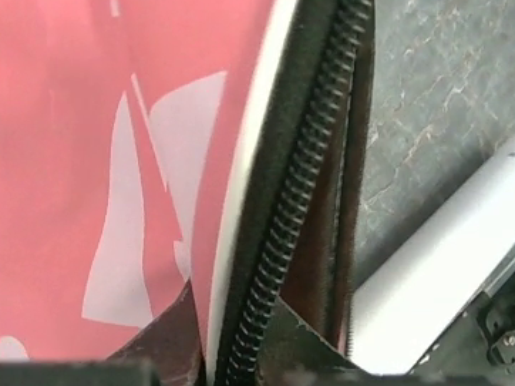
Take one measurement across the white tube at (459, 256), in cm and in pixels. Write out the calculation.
Actual span ≈ 6.3 cm
Edges: (423, 225), (486, 279)
Span in pixels = √((486 - 423)² + (279 - 225)²) = 83 px
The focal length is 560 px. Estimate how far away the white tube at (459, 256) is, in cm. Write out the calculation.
Distance from the camera = focal length × actual span / span in pixels = 560 × 6.3 / 83 = 42.5 cm
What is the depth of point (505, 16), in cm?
58.6
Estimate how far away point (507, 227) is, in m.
0.459
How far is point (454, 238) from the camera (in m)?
0.440
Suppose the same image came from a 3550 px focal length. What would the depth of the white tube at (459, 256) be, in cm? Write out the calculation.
Distance from the camera = focal length × actual span / span in pixels = 3550 × 6.3 / 83 = 269.5 cm
